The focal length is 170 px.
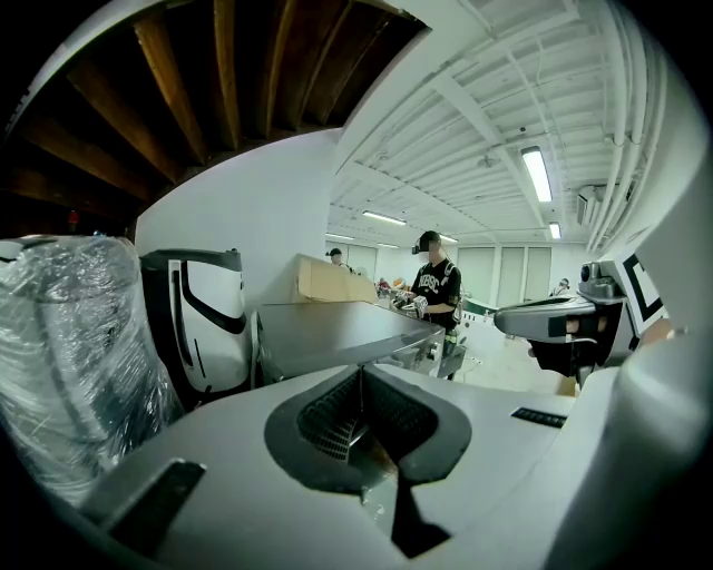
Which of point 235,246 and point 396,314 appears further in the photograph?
point 235,246

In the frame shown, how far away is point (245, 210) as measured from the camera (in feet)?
3.74

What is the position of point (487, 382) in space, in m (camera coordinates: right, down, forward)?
(1.726, 1.324, 1.731)

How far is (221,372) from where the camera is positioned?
73.5 cm

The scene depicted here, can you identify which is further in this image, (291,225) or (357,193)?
(357,193)

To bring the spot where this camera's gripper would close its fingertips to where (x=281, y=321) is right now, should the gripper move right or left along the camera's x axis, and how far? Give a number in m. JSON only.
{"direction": "left", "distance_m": 0.262}

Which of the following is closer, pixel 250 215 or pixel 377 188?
pixel 250 215

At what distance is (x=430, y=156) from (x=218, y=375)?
294.6 centimetres

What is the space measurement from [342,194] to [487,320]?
12.253ft

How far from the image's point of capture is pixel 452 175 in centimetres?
205.4

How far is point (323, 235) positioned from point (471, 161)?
6.917ft

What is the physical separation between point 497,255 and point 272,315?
6058mm

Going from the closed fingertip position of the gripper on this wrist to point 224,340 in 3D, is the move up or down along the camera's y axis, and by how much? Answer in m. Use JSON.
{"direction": "down", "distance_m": 0.261}

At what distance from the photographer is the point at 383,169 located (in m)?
2.25

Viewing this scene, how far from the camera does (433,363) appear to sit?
1.726ft

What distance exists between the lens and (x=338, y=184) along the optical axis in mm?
2820

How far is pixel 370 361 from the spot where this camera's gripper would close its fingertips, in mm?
245

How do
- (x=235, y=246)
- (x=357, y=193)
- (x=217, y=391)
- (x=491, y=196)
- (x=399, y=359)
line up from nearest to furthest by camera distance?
(x=399, y=359) → (x=217, y=391) → (x=235, y=246) → (x=491, y=196) → (x=357, y=193)

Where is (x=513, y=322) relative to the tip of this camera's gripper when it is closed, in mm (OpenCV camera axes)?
(141, -16, 16)

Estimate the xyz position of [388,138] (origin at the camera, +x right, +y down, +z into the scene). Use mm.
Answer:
(340, -1662, 1551)

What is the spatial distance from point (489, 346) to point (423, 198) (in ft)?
9.91

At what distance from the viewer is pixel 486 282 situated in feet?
14.84

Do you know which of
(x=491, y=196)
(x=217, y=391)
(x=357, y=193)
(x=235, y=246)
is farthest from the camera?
(x=357, y=193)

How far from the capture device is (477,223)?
3.79 meters

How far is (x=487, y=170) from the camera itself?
1.71 meters

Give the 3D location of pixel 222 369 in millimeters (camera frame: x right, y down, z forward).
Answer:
(-775, 487, 742)

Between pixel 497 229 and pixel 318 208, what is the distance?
480.5cm
